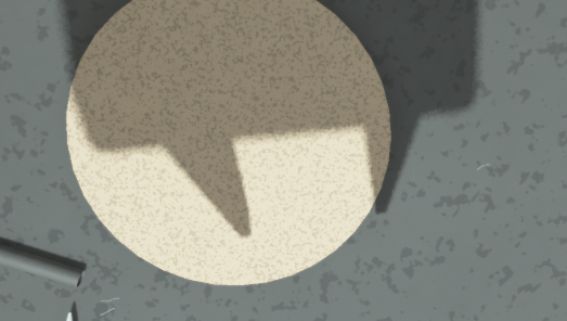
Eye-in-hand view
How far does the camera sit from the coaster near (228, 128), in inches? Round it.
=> 7
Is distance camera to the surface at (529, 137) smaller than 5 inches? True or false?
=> false
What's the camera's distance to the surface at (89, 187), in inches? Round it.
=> 7
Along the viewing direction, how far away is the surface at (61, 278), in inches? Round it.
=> 7
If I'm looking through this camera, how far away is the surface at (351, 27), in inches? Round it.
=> 7
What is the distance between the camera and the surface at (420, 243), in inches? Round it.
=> 7
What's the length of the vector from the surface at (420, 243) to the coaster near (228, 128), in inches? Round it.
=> 3
